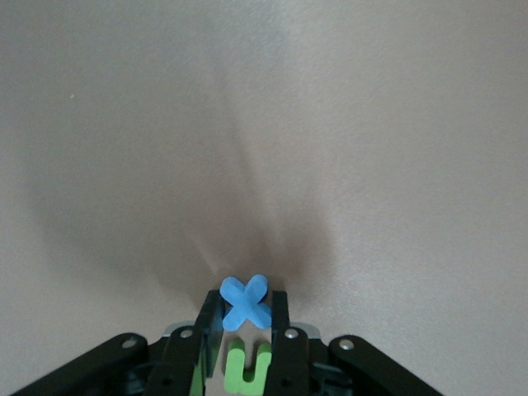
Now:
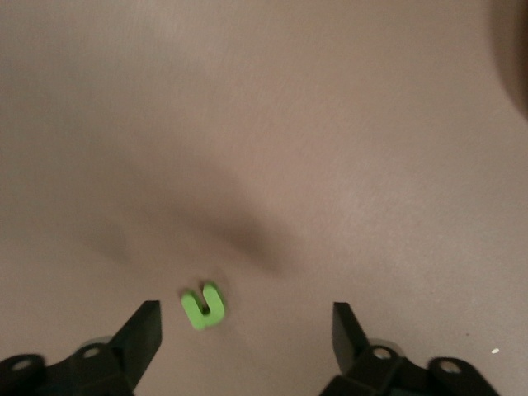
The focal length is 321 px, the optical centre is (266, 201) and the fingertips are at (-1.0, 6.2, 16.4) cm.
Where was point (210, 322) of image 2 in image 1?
[246, 394]
